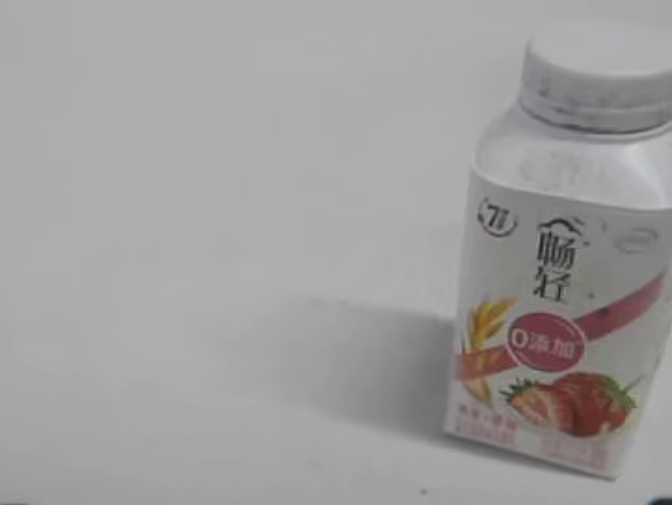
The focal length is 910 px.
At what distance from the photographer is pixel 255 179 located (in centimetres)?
41.8

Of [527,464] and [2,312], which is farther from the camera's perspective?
[2,312]

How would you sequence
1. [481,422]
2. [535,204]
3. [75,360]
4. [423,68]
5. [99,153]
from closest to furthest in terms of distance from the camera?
[535,204], [481,422], [75,360], [99,153], [423,68]

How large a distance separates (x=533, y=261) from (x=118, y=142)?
277 mm

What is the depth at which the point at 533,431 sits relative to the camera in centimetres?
26.5

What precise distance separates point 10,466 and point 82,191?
168 mm

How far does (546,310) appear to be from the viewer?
0.241 meters

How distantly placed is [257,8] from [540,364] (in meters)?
0.408

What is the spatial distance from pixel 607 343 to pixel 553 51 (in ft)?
0.249

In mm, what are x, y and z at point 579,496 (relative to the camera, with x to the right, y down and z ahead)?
(70, 70, 262)

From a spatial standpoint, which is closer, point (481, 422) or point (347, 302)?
point (481, 422)

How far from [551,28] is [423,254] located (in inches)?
5.49

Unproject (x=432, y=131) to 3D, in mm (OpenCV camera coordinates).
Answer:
(47, -58, 448)

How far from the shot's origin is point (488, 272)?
0.243 meters

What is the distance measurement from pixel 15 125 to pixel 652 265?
1.163 ft

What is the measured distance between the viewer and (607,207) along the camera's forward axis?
22.3 centimetres

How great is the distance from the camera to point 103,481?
0.273 m

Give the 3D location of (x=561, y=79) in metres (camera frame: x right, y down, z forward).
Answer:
(0.054, -0.041, 0.224)

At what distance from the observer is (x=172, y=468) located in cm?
27.6

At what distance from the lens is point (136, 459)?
11.02 inches

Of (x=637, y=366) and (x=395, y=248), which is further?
(x=395, y=248)

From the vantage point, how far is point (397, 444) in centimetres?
28.2

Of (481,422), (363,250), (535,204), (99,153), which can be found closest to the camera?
(535,204)
